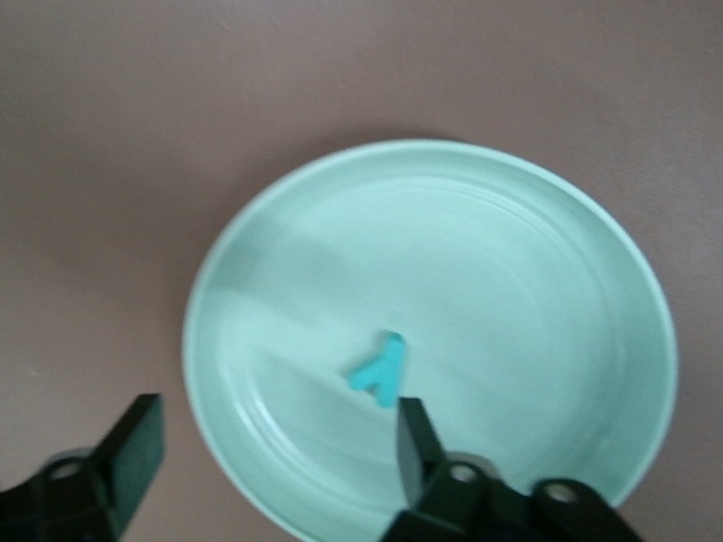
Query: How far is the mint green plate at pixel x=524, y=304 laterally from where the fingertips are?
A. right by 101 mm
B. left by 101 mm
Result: A.
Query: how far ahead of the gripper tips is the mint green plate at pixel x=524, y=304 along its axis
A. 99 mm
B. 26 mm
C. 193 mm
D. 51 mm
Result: D.
